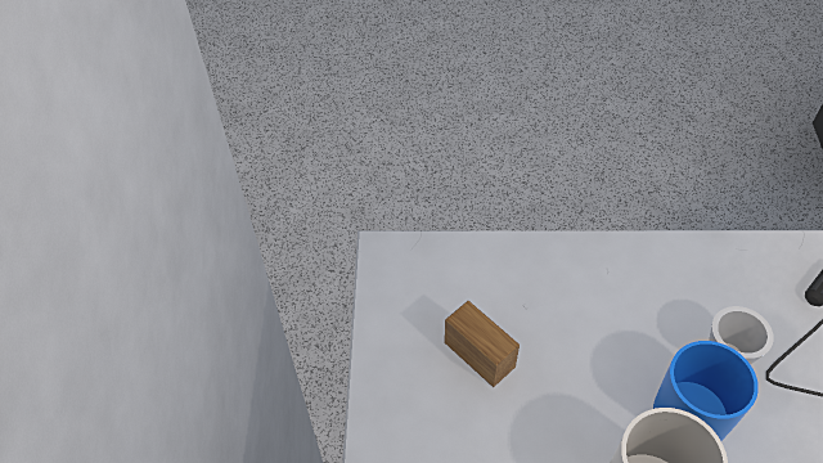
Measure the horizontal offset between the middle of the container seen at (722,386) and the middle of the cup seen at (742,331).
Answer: Approximately 60 millimeters
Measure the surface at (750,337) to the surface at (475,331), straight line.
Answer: Approximately 220 millimeters
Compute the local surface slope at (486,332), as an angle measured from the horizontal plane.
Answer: Approximately 0°
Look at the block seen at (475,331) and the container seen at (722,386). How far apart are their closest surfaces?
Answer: Approximately 110 millimeters
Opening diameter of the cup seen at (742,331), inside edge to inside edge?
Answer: Approximately 37 millimeters
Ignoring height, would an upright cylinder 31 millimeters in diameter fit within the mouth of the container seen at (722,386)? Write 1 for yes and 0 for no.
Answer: 1
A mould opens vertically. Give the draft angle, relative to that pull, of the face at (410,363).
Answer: Approximately 90°
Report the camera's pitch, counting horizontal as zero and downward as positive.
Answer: Approximately 53°
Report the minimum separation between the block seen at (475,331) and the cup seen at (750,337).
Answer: Approximately 149 millimeters
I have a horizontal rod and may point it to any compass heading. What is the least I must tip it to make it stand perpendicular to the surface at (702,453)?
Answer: Approximately 0°
